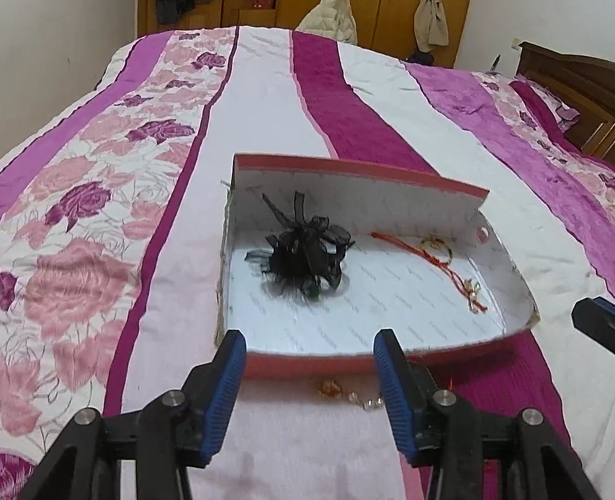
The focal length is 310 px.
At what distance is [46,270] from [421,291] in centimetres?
37.4

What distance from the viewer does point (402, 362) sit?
90 mm

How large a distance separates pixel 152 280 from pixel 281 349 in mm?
126

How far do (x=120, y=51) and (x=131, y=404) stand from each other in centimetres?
120.4

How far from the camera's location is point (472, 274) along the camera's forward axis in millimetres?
314

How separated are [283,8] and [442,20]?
1287mm

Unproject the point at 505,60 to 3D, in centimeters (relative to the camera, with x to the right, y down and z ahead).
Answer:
(140.2, -136.4, 155.5)

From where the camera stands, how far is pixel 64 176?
33.2cm

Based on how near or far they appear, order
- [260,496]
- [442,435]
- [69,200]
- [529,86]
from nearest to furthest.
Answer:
1. [442,435]
2. [260,496]
3. [69,200]
4. [529,86]

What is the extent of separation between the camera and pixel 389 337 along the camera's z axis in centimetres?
10.5

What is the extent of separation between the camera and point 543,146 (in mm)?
910

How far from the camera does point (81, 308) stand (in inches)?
8.29

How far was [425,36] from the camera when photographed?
1954mm

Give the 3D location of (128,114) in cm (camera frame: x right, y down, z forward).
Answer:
(-36.3, -28.0, 51.1)

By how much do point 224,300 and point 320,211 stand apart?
0.147 m

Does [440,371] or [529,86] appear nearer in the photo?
[440,371]

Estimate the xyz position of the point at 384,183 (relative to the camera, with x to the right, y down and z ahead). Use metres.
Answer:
(0.073, -0.064, 0.284)

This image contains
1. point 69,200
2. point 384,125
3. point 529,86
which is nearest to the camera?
point 69,200

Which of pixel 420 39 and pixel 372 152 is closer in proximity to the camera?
pixel 372 152

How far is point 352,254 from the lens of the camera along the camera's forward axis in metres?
0.305

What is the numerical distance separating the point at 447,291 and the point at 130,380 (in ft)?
0.959

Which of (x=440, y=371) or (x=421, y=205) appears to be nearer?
(x=440, y=371)

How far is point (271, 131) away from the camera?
49.6 cm
